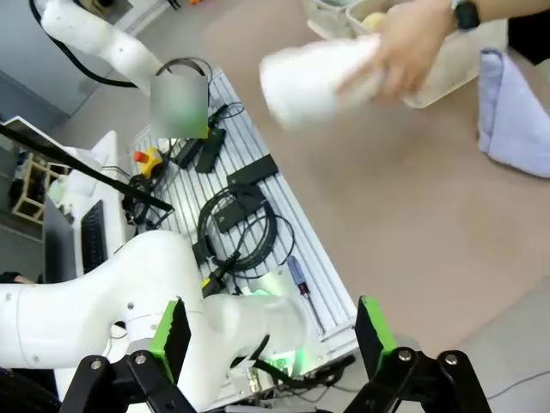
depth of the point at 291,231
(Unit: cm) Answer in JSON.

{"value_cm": 73.4}

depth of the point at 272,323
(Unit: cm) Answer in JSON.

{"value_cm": 53.9}

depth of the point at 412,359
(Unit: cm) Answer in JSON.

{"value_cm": 9.5}

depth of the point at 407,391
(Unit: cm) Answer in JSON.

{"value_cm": 9.1}

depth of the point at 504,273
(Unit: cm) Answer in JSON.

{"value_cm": 38.6}

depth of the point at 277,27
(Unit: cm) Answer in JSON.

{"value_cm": 80.6}

